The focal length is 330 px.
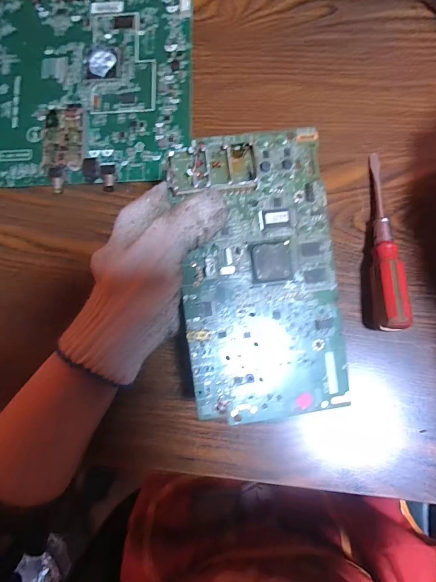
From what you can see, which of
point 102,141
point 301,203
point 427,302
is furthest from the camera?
point 102,141

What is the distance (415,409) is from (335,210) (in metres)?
0.165

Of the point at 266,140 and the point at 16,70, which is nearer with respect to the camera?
the point at 266,140

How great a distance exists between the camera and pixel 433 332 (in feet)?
0.830

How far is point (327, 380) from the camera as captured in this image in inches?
8.68

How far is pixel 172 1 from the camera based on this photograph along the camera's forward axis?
1.005ft

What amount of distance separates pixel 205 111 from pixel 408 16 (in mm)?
186

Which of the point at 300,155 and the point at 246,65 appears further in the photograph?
the point at 246,65

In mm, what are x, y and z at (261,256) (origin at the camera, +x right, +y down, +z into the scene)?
(28, -21, 220)

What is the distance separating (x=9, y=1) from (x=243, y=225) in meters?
0.298

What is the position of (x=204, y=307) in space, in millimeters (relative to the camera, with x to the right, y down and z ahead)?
(-9, 12, 216)

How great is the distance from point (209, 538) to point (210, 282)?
32.6 centimetres

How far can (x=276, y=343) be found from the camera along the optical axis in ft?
0.720

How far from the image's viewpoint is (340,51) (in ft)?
0.989

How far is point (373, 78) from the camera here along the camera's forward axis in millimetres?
297

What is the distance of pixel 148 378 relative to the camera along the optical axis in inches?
10.03

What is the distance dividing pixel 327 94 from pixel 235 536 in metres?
0.461

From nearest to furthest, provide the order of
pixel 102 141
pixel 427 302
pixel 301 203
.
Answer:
pixel 301 203 < pixel 427 302 < pixel 102 141

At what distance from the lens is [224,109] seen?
0.294m

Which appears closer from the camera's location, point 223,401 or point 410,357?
point 223,401

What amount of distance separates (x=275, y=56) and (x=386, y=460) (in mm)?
336

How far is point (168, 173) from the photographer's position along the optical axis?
21.8 centimetres

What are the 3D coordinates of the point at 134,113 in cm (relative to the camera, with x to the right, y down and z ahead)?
(-7.0, -14.7, 29.2)
